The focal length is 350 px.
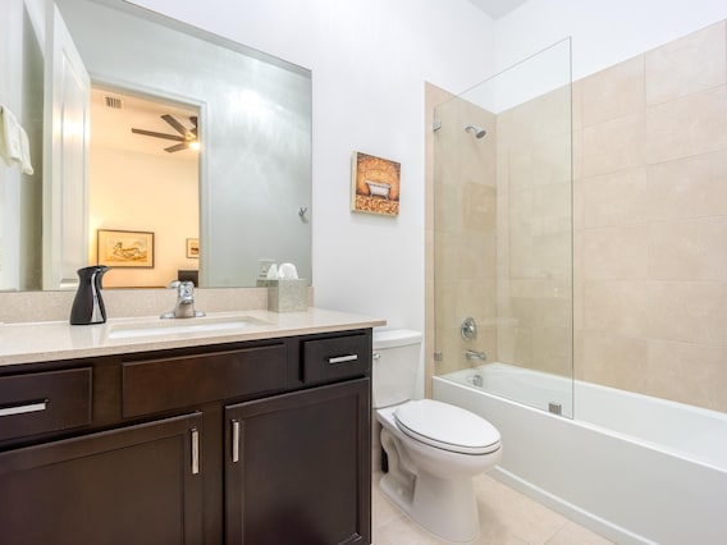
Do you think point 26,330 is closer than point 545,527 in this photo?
Yes

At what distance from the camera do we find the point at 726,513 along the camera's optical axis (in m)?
1.15

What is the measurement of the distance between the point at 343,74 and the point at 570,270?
159 centimetres

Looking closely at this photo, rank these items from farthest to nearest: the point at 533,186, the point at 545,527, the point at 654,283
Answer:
the point at 533,186 > the point at 654,283 > the point at 545,527

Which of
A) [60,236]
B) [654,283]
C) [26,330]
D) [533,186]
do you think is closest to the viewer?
[26,330]

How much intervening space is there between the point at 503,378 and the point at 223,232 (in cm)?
176

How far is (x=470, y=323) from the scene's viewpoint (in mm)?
2227

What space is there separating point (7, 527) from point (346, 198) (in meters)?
1.56

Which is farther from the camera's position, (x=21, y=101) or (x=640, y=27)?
(x=640, y=27)

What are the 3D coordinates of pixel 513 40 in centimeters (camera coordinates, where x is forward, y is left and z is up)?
(244, -105, 163)

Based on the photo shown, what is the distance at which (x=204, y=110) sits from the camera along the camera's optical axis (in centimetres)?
141

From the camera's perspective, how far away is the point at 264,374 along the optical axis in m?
0.99

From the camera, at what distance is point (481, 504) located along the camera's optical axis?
162 centimetres

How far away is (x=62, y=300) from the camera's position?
3.75 feet

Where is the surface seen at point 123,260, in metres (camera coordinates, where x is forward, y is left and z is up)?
(1.24, 0.87, 0.04)

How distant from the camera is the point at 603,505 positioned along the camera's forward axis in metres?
1.43

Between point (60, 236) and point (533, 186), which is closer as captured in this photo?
point (60, 236)

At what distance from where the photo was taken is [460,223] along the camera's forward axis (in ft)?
7.32

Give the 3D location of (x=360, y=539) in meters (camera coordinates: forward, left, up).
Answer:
(1.19, 0.01, -0.91)

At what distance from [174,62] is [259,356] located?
1.22 meters

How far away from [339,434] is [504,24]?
288 centimetres

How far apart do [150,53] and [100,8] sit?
19 cm

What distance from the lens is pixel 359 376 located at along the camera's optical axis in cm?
120
